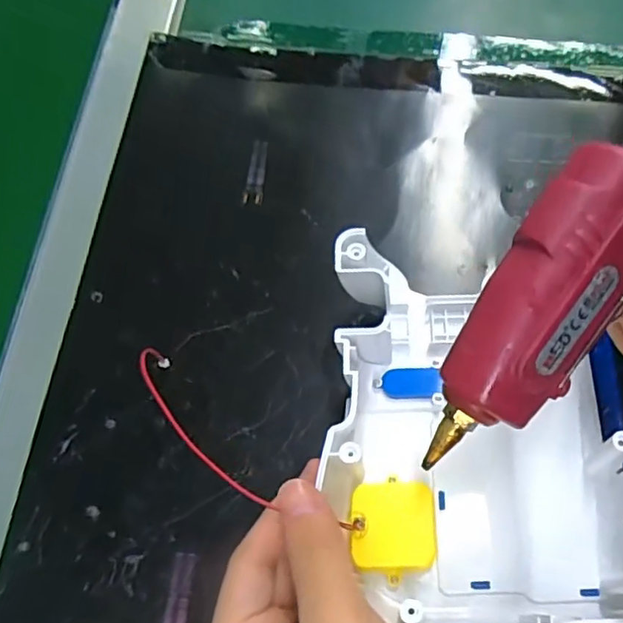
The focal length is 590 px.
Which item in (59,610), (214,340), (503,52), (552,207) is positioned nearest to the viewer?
(552,207)

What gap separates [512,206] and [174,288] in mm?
206

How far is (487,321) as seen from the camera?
18.9 cm

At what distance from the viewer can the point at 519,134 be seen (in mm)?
383

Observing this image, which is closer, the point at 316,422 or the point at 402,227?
the point at 316,422

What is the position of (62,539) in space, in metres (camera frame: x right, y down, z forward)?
(-0.117, 0.112, 0.295)

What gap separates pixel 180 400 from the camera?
1.062 feet

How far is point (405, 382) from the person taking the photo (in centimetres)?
28.3

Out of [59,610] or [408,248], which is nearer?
[59,610]

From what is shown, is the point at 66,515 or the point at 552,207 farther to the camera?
the point at 66,515

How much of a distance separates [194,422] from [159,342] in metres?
0.05

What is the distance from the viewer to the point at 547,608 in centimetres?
23.6

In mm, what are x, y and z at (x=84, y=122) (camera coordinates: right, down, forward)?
(-138, -116, 423)

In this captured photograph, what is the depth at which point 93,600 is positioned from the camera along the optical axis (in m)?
0.28

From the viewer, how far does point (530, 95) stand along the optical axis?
39.3 cm

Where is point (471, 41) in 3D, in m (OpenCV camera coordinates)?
(0.114, -0.182, 0.417)

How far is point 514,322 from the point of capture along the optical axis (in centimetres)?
18.2

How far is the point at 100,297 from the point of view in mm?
355

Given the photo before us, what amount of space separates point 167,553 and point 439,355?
0.16 m

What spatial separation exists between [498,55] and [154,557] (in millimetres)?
378

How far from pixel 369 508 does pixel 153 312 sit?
17.4 centimetres

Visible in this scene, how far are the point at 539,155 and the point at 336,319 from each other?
174 millimetres

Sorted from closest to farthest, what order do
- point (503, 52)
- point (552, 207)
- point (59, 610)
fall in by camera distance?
point (552, 207) → point (59, 610) → point (503, 52)
